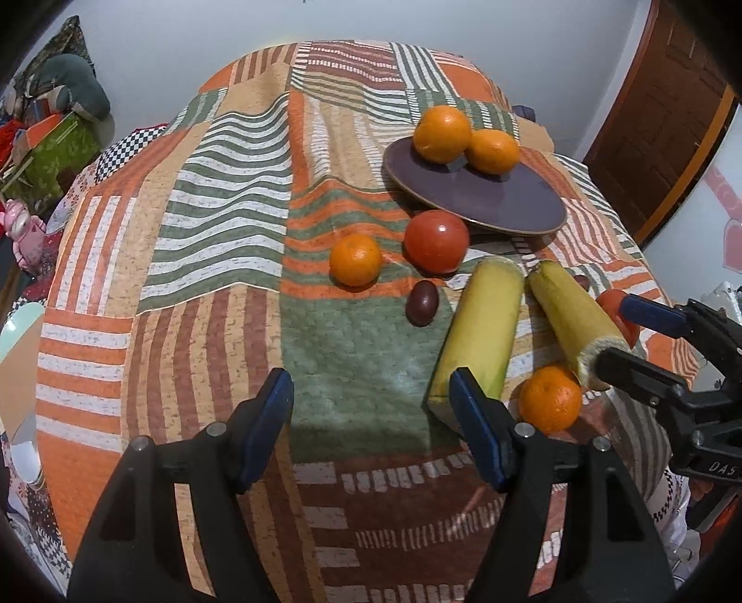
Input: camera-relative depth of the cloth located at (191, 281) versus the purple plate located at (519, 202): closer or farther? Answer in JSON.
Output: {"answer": "closer"}
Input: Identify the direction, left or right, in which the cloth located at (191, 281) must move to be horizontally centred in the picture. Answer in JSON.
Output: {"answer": "right"}
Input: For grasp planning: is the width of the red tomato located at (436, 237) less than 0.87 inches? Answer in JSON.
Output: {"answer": false}
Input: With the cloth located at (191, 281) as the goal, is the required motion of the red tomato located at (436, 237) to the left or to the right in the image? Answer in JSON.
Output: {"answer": "left"}
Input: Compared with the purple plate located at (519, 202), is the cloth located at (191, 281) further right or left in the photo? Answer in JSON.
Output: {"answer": "left"}
